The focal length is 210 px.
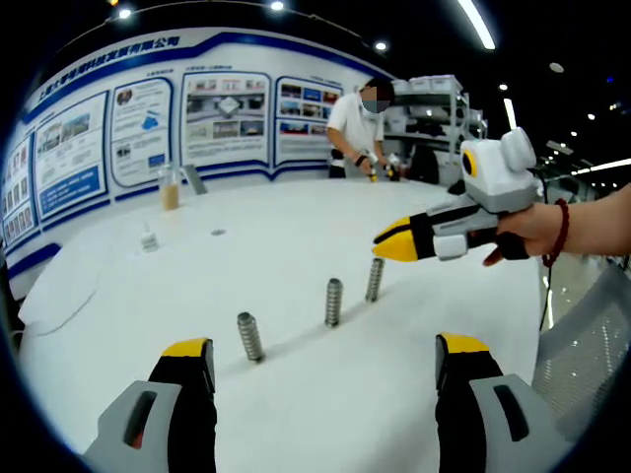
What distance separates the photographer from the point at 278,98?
74.37 inches

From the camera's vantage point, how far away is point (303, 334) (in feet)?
0.67

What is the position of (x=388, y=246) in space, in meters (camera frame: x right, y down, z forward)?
(0.068, 0.005, 0.200)

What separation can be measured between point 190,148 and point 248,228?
1786mm

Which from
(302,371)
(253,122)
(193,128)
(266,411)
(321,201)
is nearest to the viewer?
(266,411)

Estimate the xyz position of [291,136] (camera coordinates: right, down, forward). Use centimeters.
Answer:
(-33.9, -121.2, 218.8)

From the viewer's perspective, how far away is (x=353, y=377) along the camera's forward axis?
0.511ft

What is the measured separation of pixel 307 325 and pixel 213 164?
2.11 m

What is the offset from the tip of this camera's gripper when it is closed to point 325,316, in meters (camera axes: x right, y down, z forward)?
(0.002, 0.023, 0.100)

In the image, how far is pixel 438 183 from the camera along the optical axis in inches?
81.82

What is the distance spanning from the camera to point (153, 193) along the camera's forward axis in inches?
60.01

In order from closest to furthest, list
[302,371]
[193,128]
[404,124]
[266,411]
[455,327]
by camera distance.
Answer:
1. [266,411]
2. [302,371]
3. [455,327]
4. [193,128]
5. [404,124]

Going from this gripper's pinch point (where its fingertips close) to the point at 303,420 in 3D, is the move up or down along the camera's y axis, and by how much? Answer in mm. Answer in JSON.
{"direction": "down", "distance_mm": 79}

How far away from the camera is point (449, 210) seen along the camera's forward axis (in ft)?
0.65

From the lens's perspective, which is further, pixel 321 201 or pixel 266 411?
pixel 321 201

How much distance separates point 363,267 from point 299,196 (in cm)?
54.8

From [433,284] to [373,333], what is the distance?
0.15 meters

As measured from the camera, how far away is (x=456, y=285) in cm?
27.8

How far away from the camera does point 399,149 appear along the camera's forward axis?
2.85 m

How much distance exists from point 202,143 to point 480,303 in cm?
225.0

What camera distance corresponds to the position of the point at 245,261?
1.110ft

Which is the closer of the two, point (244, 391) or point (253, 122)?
point (244, 391)

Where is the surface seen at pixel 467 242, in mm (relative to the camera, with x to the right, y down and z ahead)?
(130, 1, 152)

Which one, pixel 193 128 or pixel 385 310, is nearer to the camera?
pixel 385 310

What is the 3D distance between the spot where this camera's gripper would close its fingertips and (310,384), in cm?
7.3

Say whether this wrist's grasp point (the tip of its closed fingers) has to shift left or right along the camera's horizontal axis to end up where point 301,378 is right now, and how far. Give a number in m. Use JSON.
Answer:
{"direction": "left", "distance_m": 0.021}

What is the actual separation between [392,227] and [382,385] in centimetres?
16.6
